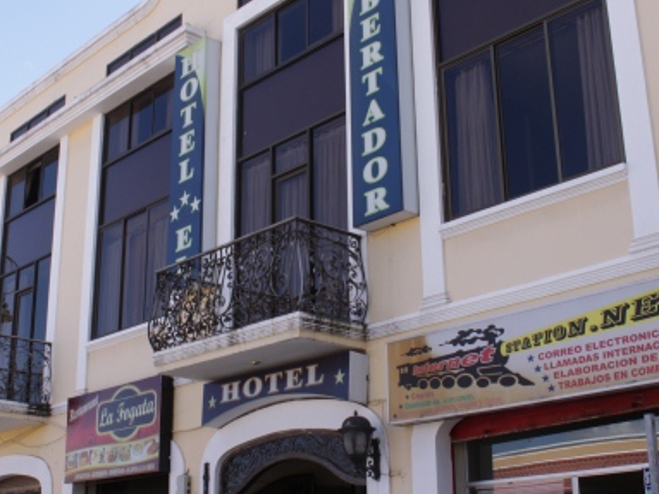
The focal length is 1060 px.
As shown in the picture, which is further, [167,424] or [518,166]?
[167,424]

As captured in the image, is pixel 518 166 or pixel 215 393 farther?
pixel 215 393

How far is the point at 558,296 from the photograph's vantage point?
1003 cm

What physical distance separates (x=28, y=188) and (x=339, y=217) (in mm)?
8739

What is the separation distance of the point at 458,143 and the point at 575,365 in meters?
3.09

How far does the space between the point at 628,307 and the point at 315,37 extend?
6.34m

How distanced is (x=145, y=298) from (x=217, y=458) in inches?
125

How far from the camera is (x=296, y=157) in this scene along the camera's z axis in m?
13.7

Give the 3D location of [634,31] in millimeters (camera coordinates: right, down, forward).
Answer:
(2888, -2041, 10062)

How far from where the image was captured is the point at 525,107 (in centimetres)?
1105

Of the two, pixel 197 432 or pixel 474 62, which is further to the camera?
pixel 197 432

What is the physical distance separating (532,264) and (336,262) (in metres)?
2.67

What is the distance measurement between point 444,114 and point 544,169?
5.17 ft

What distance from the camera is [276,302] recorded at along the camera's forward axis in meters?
12.0

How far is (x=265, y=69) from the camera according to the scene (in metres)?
14.6

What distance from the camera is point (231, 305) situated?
40.4ft

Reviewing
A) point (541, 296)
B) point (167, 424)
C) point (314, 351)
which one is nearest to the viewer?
point (541, 296)

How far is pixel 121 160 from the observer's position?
17.0 m

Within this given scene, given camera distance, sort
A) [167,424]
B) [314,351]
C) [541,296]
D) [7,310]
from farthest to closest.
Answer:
[7,310], [167,424], [314,351], [541,296]

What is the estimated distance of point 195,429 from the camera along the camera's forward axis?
14.0 meters

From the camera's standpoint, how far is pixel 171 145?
626 inches

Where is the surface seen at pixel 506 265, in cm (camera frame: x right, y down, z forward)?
(177, 19, 1060)

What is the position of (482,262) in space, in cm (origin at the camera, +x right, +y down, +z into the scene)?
(157, 16, 1087)
